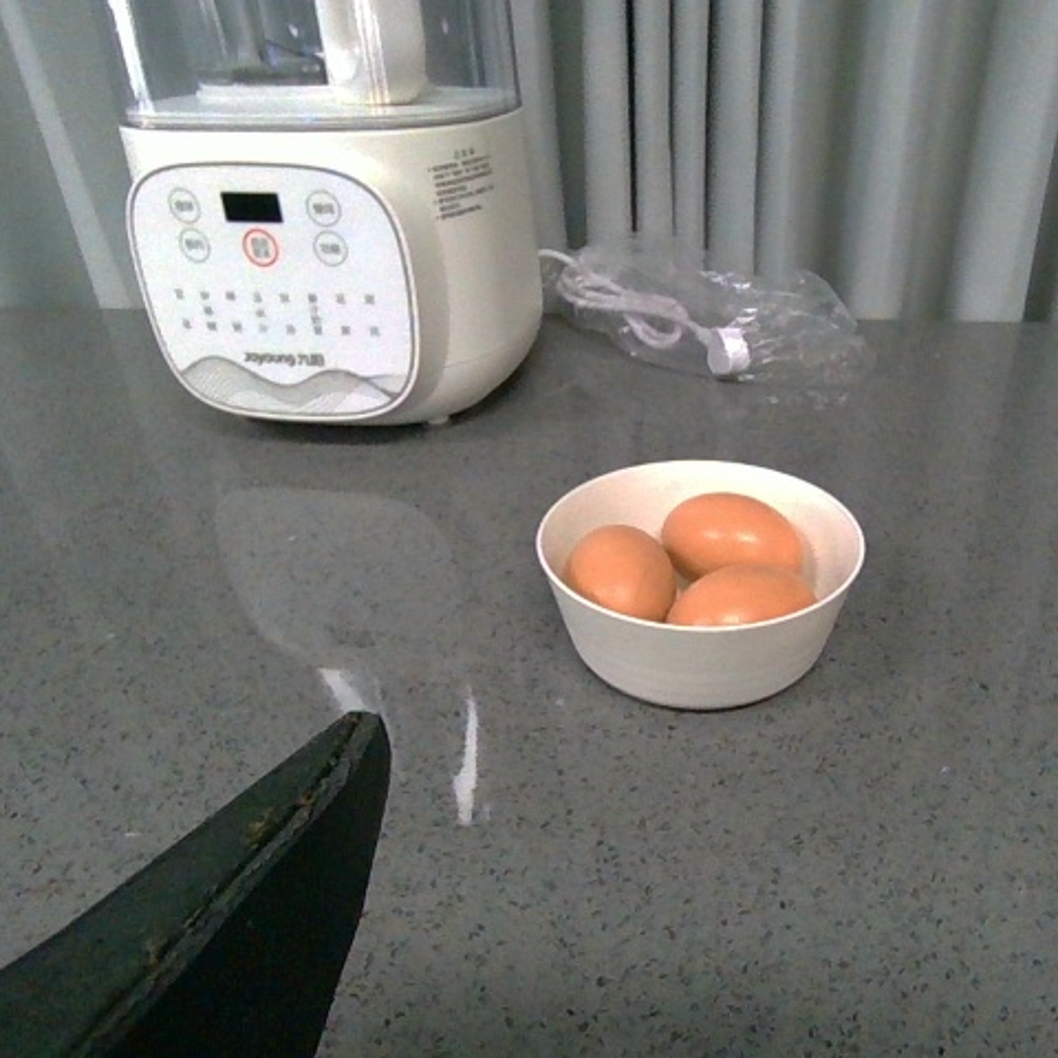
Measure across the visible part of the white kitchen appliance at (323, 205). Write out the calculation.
Real size ≈ 21.0 cm
Edge pixels: (128, 223), (527, 188)
Size in pixels = √((527 − 128)² + (223 − 188)²) = 401 px
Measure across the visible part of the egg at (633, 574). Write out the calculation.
Real size ≈ 4.2 cm
Edge pixels: (576, 546), (674, 595)
Size in pixels = √((674 − 576)² + (595 − 546)²) = 110 px
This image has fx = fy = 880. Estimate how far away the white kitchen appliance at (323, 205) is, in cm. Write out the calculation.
Depth = focal length × real size / size in pixels = 880 × 21.0 / 401 = 46.1 cm
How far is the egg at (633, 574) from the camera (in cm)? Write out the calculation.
Depth = focal length × real size / size in pixels = 880 × 4.2 / 110 = 33.6 cm
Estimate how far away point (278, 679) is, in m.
0.324
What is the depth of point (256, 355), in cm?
46.6
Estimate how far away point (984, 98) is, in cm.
64.5
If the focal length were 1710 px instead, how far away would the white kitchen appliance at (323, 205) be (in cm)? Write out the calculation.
Depth = focal length × real size / size in pixels = 1710 × 21.0 / 401 = 89.6 cm
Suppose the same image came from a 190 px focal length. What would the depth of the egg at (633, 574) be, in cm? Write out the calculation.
Depth = focal length × real size / size in pixels = 190 × 4.2 / 110 = 7.3 cm
